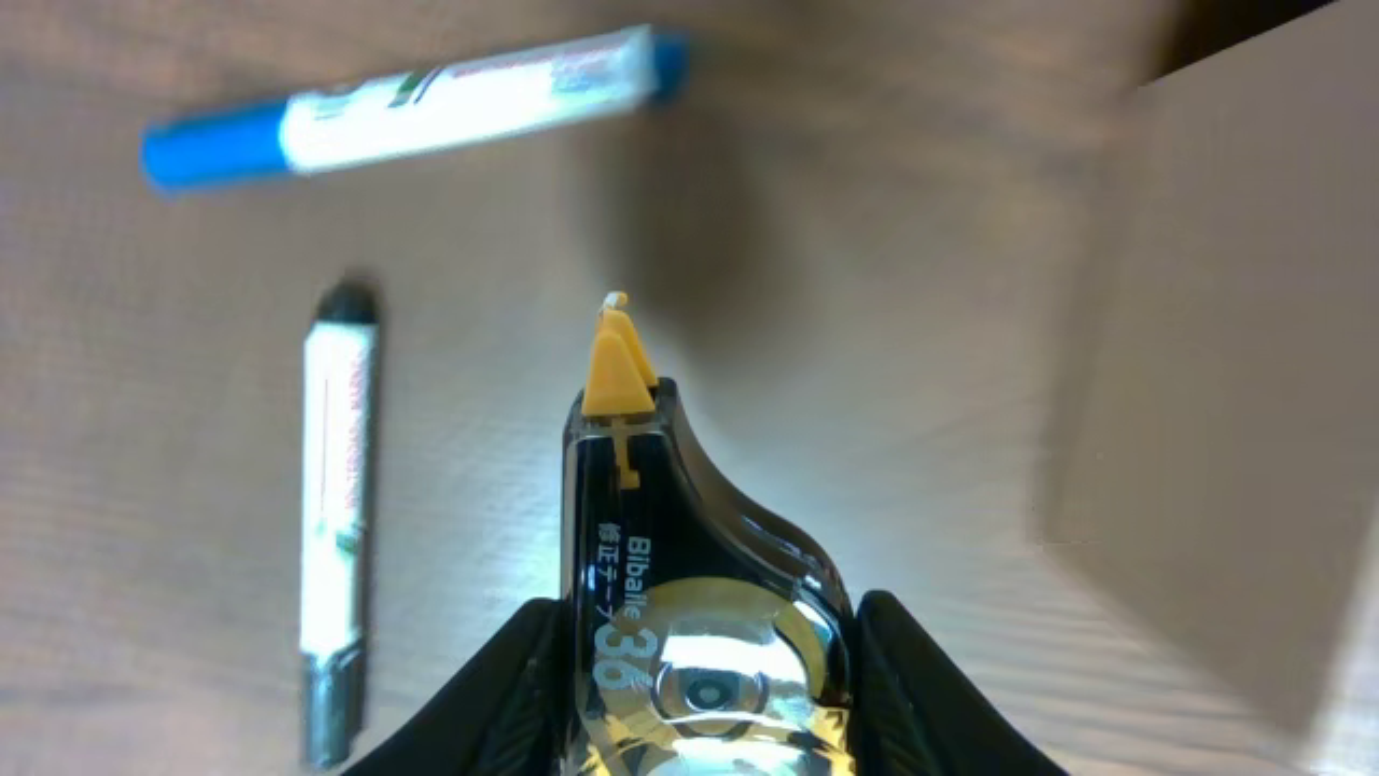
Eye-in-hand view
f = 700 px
Please tell me how long the marker at (404,115) is. I need it in metres. Roughly is fine. Return JSON. -> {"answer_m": 0.14}
